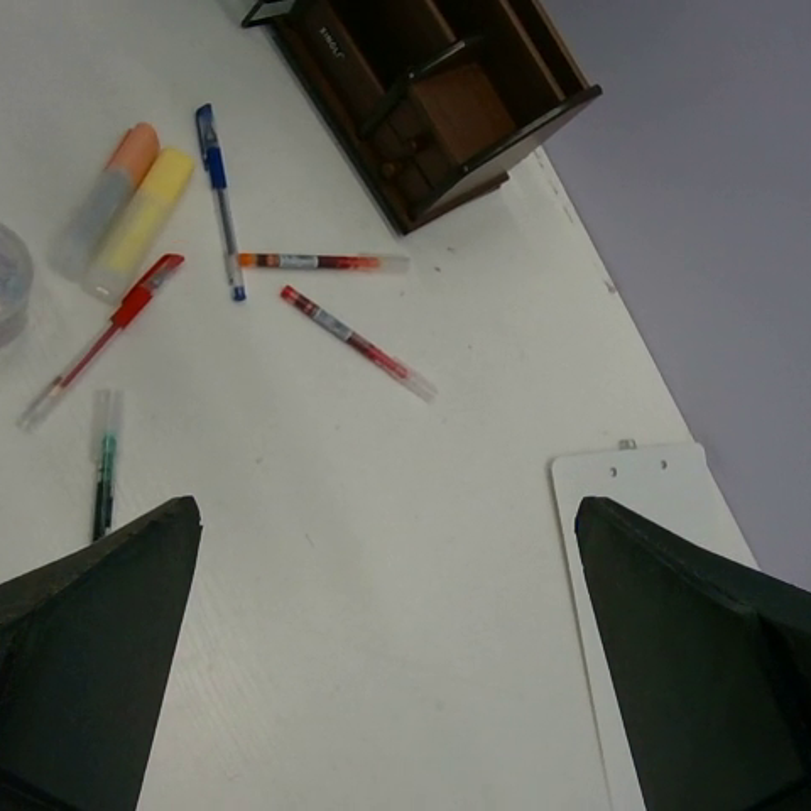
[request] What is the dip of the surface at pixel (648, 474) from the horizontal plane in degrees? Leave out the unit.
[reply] 1
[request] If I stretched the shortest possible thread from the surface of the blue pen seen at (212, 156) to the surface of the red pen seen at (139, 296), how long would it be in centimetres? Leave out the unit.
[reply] 3.2
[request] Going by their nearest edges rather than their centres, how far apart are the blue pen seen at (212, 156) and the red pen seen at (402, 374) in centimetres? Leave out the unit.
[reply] 2.9
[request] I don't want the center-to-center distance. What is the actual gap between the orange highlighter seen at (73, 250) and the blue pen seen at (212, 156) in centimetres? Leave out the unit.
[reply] 3.6
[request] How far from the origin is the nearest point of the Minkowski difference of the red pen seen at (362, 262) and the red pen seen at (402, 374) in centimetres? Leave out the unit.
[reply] 1.4
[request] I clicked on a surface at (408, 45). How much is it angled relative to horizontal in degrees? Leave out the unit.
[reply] 88
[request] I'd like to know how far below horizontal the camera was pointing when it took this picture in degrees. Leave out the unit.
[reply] 55
